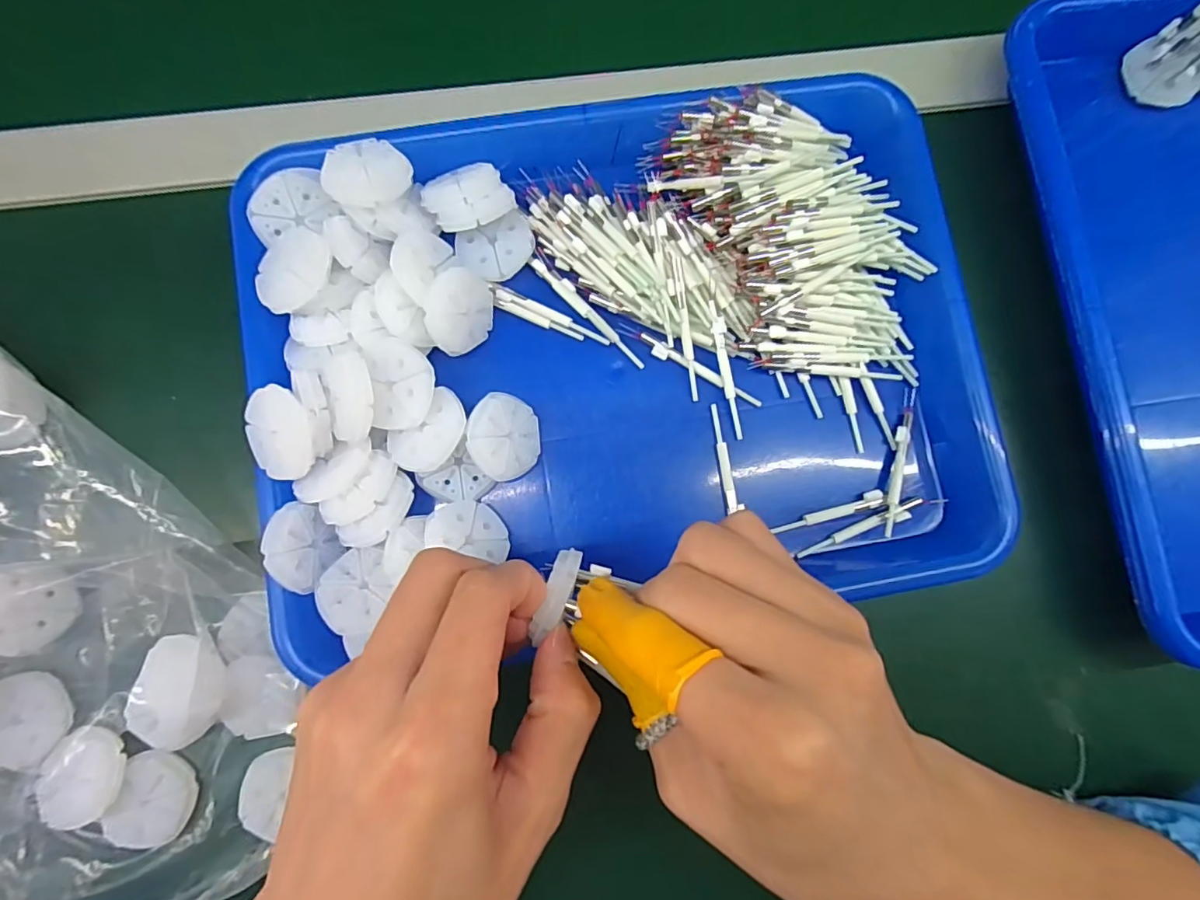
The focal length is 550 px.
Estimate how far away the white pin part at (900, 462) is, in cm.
27.1
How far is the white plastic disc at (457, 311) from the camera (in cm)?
25.4
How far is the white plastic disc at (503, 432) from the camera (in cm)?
24.9
